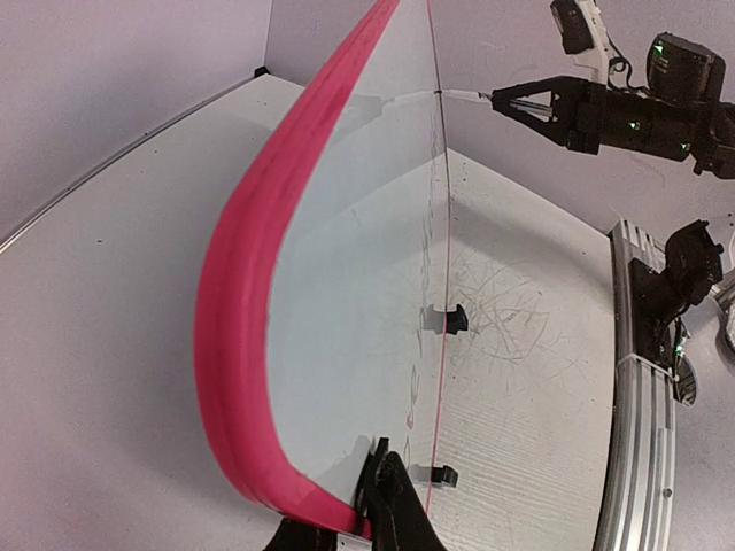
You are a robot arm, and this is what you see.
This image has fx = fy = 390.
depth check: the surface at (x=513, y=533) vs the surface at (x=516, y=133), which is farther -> It would be the surface at (x=516, y=133).
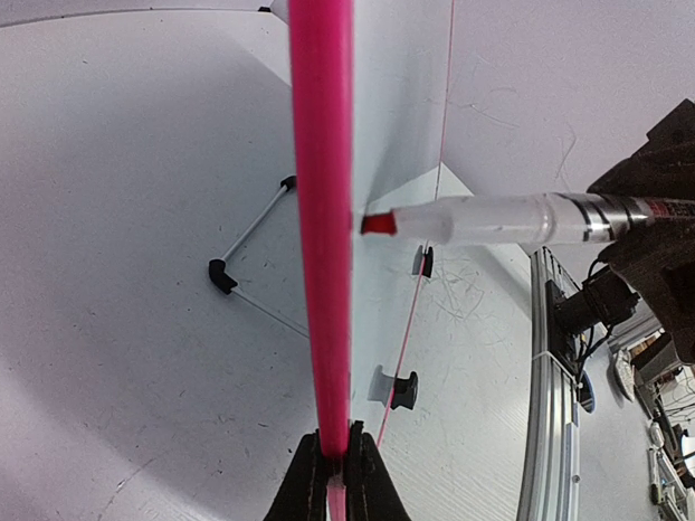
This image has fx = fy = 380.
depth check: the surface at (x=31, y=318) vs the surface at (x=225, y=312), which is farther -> It would be the surface at (x=225, y=312).
